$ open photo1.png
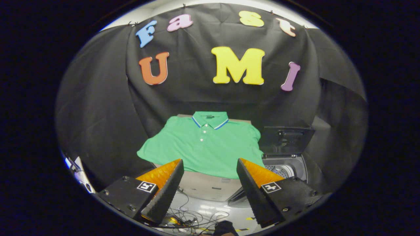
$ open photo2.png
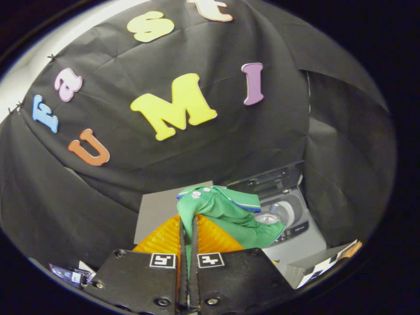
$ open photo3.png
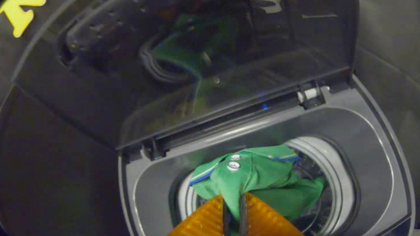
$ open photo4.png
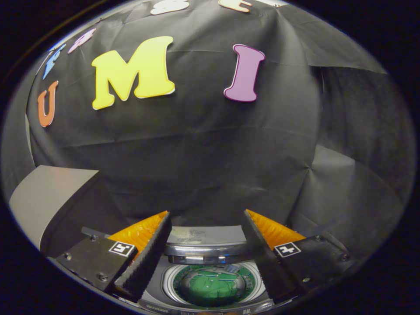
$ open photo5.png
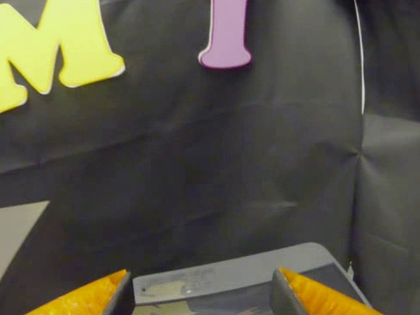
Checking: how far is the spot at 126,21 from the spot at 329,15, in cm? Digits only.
47.9
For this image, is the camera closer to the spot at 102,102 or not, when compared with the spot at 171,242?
Yes.
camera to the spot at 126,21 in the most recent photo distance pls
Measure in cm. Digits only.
50.9
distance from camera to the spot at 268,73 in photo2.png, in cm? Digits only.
52.3
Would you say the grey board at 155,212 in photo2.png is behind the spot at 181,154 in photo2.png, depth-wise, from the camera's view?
No.
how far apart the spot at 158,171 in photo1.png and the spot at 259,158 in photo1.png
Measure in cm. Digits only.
26.1
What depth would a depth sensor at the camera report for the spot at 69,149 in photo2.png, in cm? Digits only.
56.2
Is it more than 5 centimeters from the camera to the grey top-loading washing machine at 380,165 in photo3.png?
Yes.
